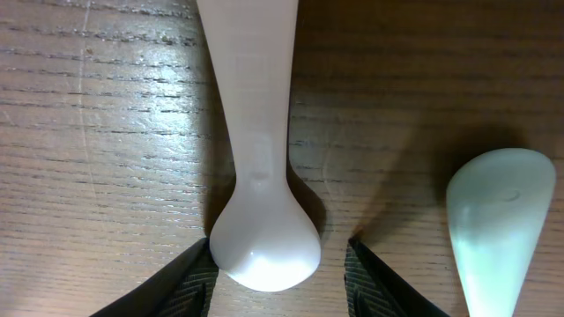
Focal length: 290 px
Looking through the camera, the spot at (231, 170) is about 7.5 cm away.
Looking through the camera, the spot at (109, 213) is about 9.1 cm away.
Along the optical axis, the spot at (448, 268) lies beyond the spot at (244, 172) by 3.0 cm.
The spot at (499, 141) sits 6.4 cm from the camera.
